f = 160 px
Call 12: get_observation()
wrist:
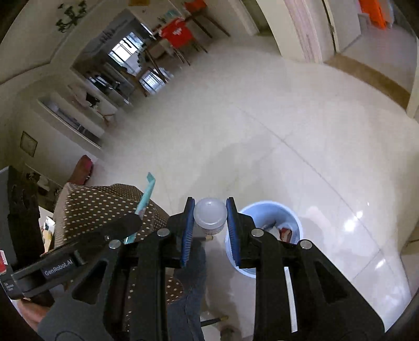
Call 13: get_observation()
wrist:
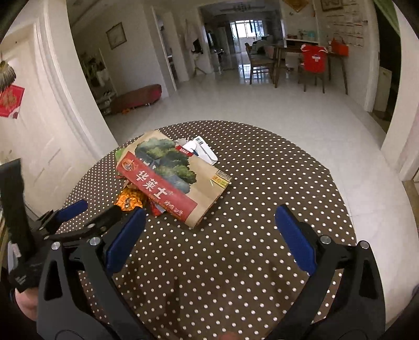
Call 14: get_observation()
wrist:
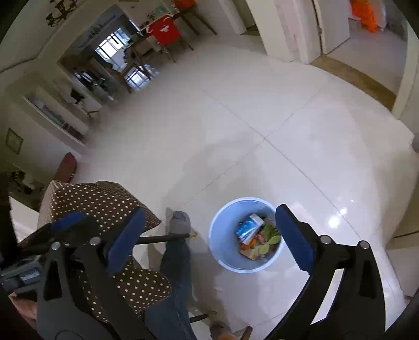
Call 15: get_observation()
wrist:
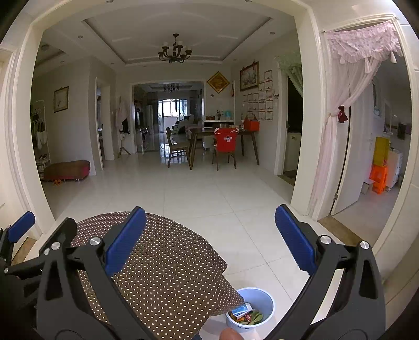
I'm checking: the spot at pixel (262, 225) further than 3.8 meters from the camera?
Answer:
No
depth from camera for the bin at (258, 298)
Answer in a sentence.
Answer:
Relative to the camera, the bin at (258, 298) sits at a depth of 0.60 meters.
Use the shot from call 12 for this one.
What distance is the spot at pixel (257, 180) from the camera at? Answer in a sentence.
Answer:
Relative to the camera, the spot at pixel (257, 180) sits at a depth of 0.88 meters.
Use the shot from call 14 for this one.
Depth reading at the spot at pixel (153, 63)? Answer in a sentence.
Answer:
Looking through the camera, the spot at pixel (153, 63) is about 3.06 meters away.
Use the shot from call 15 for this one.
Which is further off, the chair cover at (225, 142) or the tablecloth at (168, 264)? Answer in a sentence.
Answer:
Comparing the chair cover at (225, 142) with the tablecloth at (168, 264), the object at greater depth is the chair cover.
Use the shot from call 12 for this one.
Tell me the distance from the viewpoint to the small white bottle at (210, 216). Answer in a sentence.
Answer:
Relative to the camera, the small white bottle at (210, 216) sits at a depth of 0.10 meters.
